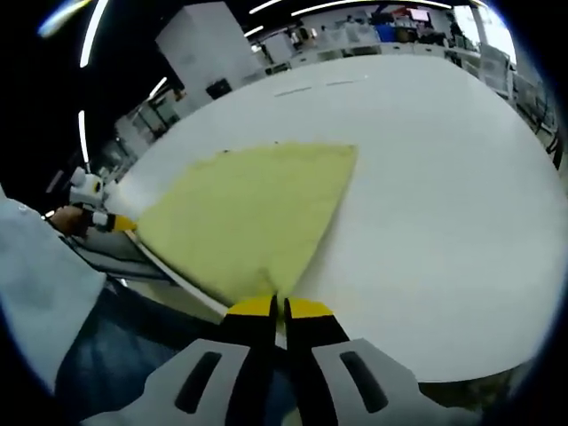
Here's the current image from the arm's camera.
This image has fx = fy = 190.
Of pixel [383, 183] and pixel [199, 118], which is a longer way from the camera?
pixel [199, 118]
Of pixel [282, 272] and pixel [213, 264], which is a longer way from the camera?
pixel [213, 264]
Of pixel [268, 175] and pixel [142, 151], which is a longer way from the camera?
pixel [142, 151]
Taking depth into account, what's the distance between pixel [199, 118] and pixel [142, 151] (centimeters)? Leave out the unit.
587.3
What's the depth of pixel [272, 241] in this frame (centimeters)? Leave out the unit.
16.2
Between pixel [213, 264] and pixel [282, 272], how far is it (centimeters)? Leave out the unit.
7.6
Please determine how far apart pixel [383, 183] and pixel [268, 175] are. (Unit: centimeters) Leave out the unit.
13.8
